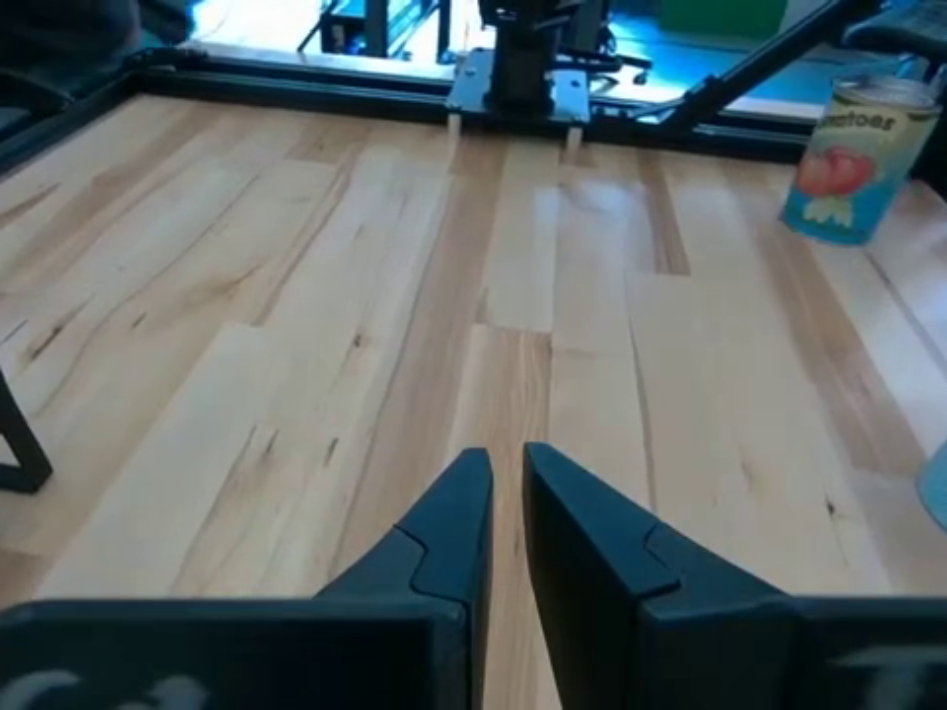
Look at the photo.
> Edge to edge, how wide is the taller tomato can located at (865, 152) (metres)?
0.07 metres
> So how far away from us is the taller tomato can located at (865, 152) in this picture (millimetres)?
429 millimetres
